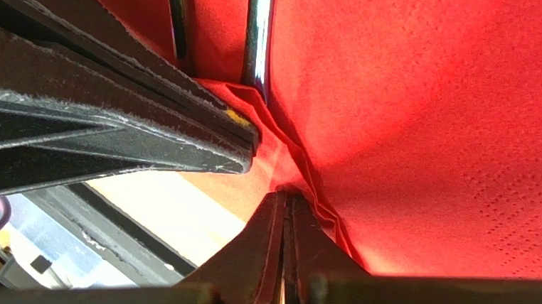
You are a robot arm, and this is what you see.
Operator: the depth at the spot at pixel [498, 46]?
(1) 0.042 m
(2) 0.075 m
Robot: 2
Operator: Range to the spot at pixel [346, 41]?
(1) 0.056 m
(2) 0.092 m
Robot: 2
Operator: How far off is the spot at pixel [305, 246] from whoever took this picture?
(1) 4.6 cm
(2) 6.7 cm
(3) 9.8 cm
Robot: 3
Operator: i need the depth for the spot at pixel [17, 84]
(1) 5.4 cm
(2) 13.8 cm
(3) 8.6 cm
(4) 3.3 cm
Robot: 3
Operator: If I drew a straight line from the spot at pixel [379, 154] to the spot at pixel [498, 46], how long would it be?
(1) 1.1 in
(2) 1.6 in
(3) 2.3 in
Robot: 2
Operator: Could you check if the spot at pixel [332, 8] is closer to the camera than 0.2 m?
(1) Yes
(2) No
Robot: 1
